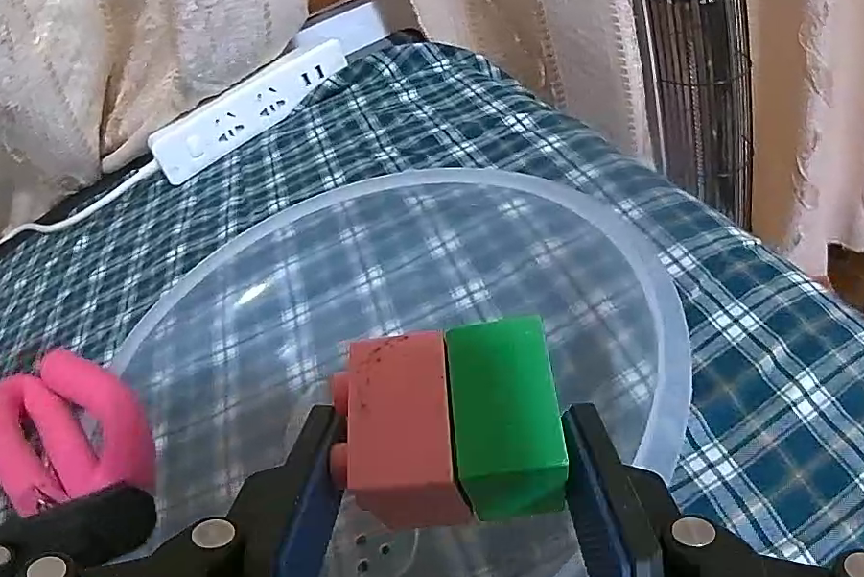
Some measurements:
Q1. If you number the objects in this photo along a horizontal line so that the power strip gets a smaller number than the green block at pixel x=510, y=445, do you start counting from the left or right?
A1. left

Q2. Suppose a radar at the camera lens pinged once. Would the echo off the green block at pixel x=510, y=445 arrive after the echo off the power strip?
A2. no

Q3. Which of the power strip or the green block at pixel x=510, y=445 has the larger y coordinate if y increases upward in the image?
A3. the power strip

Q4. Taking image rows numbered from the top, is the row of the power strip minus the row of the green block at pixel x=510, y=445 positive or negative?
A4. negative

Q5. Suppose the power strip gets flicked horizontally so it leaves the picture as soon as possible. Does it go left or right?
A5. left

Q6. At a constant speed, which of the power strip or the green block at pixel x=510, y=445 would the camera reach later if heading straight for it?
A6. the power strip

